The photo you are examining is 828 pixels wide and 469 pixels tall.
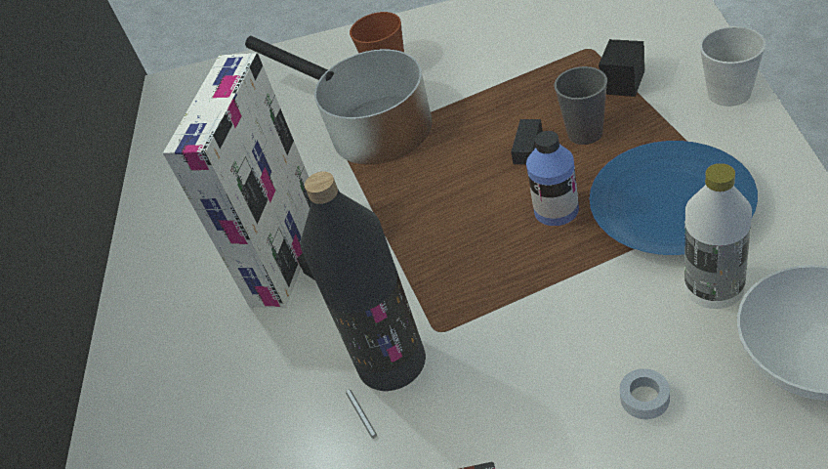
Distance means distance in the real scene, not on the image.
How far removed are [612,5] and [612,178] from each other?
0.45 meters

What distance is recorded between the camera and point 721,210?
926 mm

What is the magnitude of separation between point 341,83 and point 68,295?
531mm

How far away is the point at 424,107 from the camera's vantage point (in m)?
1.33

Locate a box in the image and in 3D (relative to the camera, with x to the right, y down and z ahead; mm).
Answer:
(244, 178), at (-208, -69, 1060)

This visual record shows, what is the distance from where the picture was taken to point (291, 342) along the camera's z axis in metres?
1.13

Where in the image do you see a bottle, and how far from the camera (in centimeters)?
(717, 240), 94.3 centimeters

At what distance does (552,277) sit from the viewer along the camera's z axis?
1.11 metres

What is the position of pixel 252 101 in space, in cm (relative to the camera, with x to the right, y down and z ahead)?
(-20.2, -16.6, 107.8)

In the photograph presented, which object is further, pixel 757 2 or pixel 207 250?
pixel 757 2

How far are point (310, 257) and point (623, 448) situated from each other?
394mm

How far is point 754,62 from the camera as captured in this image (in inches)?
47.05

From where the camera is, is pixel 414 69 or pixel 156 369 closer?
pixel 156 369

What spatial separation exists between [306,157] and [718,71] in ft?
2.08

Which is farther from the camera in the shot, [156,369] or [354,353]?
[156,369]

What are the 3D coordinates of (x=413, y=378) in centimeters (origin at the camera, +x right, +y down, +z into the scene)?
(-0.1, 17.5, 104.8)

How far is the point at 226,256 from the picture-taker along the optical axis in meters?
1.11

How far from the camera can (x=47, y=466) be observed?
3.390 feet

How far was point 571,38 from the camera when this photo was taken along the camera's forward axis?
145.4 centimetres
